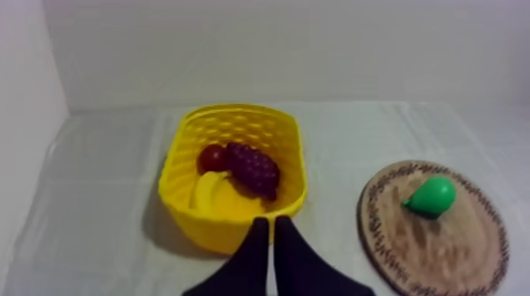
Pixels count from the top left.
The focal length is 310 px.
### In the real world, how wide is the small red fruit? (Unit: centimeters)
4.7 cm

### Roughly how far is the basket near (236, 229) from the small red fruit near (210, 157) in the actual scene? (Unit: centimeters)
18.6 cm

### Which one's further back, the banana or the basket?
the banana

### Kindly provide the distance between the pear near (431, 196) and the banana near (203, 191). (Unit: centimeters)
37.9 cm

